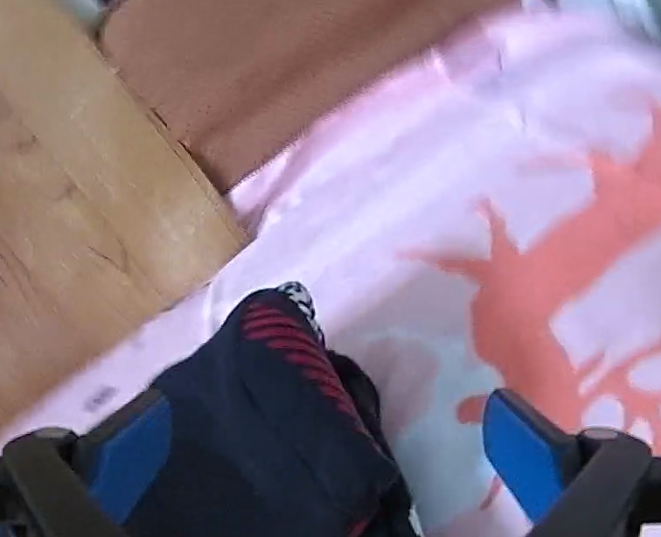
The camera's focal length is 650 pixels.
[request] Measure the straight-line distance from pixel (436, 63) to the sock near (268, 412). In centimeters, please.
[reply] roughly 35.3 cm
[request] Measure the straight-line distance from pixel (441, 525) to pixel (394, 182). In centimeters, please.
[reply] roughly 29.7 cm
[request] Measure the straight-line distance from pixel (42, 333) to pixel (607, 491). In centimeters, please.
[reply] roughly 51.4 cm
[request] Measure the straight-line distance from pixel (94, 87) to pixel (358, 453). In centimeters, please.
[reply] roughly 36.5 cm
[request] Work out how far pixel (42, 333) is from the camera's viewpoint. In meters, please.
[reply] 0.508 m or so.
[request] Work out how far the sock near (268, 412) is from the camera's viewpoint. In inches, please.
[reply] 8.6 in.
